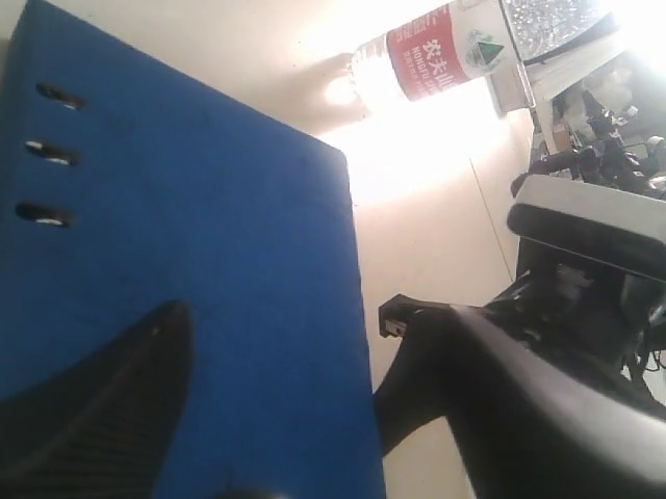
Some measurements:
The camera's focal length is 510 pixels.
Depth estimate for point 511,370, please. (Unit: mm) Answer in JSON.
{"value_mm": 89}

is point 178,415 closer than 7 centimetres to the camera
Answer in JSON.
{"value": false}

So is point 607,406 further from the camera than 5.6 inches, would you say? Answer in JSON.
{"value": false}

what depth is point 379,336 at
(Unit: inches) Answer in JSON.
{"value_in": 13.3}

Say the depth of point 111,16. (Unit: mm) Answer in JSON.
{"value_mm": 214}

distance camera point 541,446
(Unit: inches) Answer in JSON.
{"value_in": 3.0}

